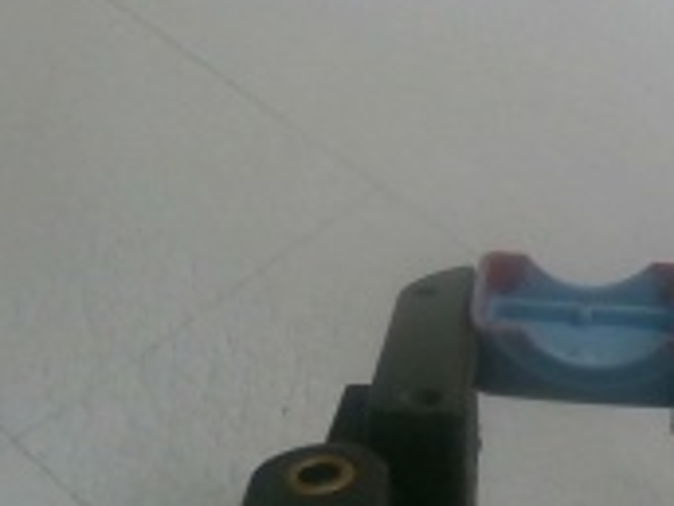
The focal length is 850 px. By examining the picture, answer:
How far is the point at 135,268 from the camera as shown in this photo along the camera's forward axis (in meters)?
0.173

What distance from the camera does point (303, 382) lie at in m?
0.159

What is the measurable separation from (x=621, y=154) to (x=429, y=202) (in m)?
0.060

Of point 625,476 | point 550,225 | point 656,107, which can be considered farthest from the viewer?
point 656,107

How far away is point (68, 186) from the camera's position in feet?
0.611

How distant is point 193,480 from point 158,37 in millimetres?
124

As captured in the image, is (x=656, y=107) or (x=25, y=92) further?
(x=656, y=107)

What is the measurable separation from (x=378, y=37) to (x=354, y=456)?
186 mm

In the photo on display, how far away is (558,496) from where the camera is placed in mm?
146

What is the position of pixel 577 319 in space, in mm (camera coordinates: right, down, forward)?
(23, 6, 79)

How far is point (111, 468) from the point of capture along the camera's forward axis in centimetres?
14.4

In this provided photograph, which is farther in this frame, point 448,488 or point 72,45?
point 72,45

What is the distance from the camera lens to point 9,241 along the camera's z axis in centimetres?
17.4

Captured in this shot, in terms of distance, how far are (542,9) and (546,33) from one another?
14 millimetres

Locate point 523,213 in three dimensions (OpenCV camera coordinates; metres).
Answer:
(0.044, -0.009, 0.198)

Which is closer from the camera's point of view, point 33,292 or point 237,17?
point 33,292

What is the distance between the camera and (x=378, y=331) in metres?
0.169

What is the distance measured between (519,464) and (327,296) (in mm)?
51

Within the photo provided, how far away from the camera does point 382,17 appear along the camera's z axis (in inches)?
9.72

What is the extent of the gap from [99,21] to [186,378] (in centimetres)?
10.9

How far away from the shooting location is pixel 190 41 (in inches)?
8.89

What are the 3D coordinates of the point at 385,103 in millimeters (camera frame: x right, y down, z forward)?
(13, -38, 220)

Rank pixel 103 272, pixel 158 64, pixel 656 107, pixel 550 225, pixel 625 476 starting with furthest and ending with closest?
pixel 656 107, pixel 158 64, pixel 550 225, pixel 103 272, pixel 625 476
